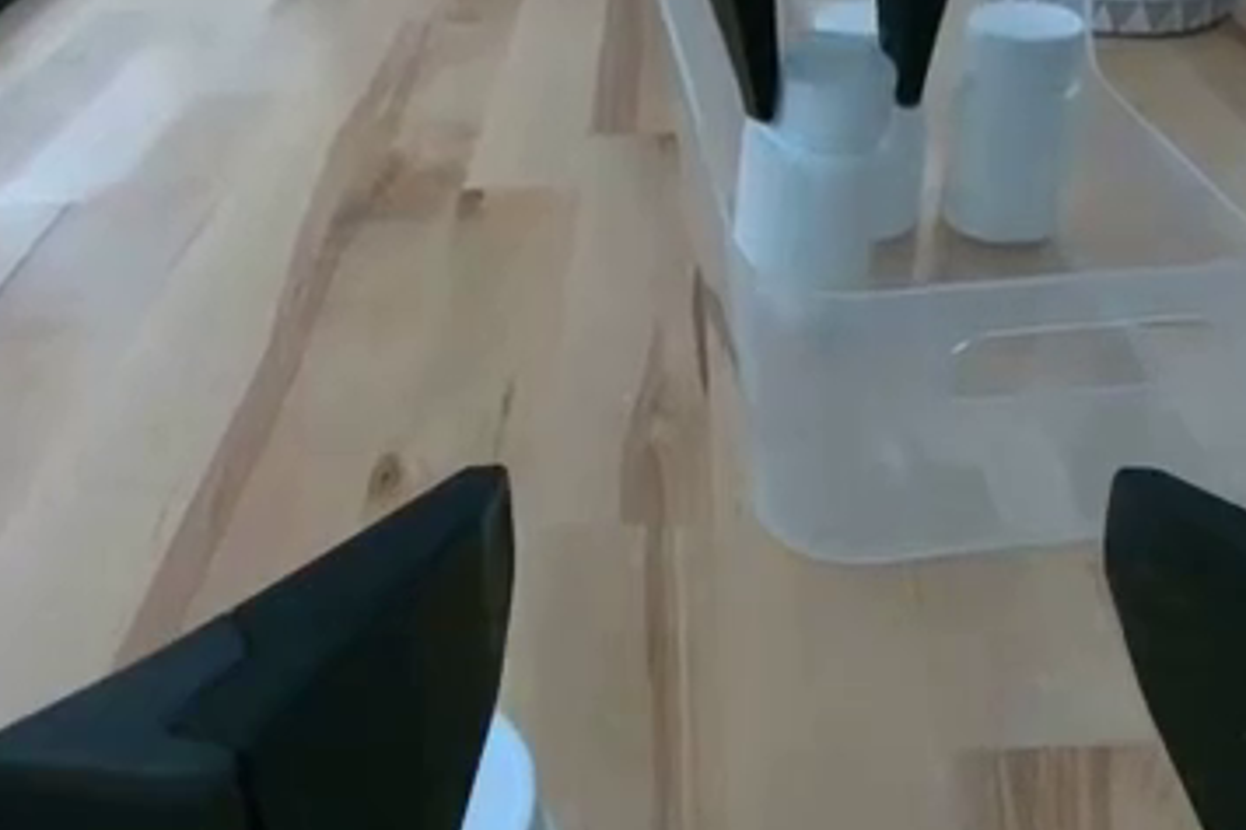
true width of the bottle at pixel [1027, 33]:
0.040 m.
lens-to-bottle at pixel [1027, 33] distance:
0.361 m.
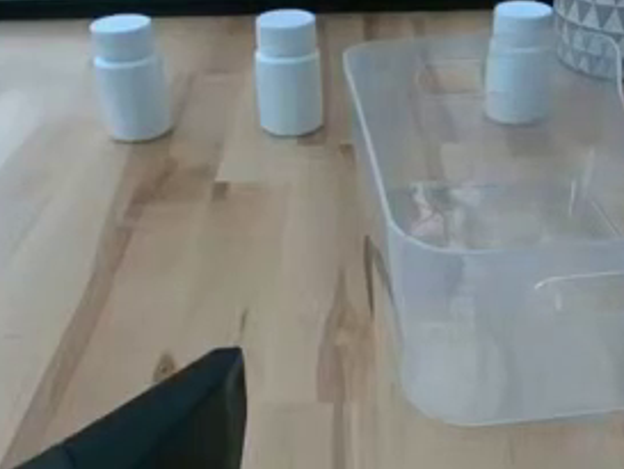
lens-to-bottle at pixel [286, 58] distance:
0.472 m.
